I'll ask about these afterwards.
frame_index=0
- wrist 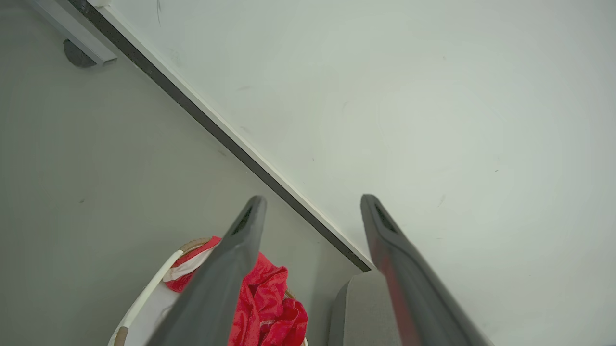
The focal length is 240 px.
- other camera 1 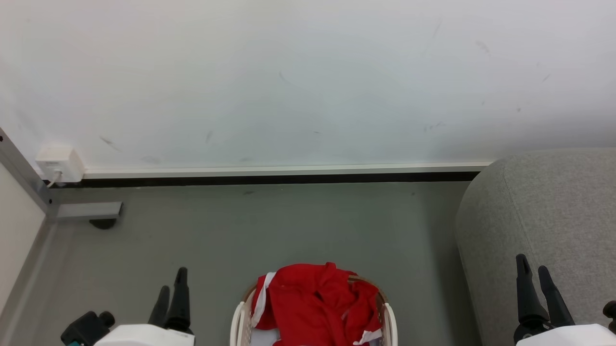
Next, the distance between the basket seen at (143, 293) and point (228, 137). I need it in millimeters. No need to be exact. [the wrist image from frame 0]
529

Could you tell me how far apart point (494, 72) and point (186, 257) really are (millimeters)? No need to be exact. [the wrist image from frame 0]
743

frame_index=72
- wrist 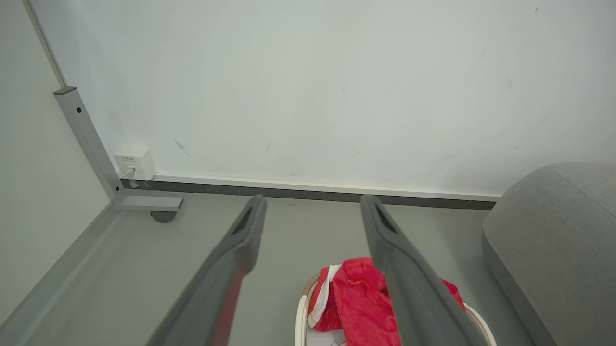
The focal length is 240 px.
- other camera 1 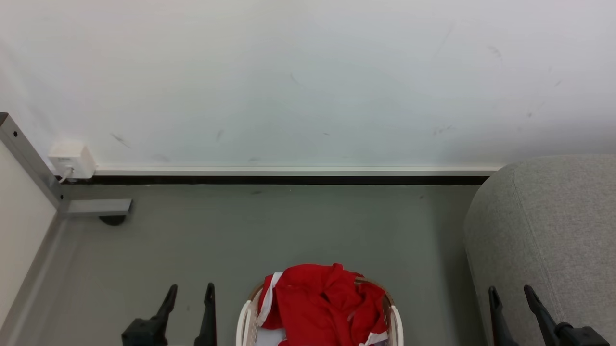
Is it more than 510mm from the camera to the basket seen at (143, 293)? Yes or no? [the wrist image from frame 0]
no

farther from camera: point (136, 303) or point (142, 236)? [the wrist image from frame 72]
point (142, 236)

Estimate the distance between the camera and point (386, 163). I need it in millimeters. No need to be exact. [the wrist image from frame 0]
698

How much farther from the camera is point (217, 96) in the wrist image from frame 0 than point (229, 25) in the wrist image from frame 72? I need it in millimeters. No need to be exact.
131

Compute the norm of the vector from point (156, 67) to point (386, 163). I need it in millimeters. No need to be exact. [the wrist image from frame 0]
698

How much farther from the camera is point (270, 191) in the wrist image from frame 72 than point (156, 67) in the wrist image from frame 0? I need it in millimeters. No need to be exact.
191

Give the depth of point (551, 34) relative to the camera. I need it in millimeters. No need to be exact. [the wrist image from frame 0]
451

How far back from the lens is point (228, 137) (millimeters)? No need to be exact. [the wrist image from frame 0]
727

